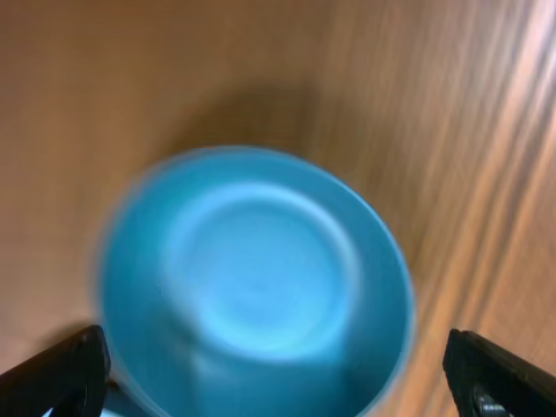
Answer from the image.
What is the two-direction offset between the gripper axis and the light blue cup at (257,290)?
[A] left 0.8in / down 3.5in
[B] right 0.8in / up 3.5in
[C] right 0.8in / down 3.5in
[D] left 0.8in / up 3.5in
A

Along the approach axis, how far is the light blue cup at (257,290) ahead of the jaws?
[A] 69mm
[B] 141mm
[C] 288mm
B

